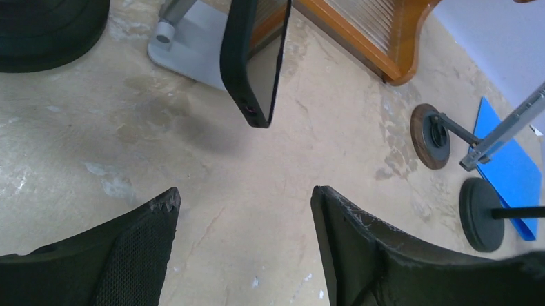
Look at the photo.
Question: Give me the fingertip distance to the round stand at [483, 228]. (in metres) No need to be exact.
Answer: 0.43

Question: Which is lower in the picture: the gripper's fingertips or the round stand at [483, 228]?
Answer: the round stand at [483, 228]

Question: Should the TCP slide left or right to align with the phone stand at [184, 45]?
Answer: left

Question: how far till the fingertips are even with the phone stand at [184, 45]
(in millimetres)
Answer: 123

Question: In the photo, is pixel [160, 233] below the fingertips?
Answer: yes

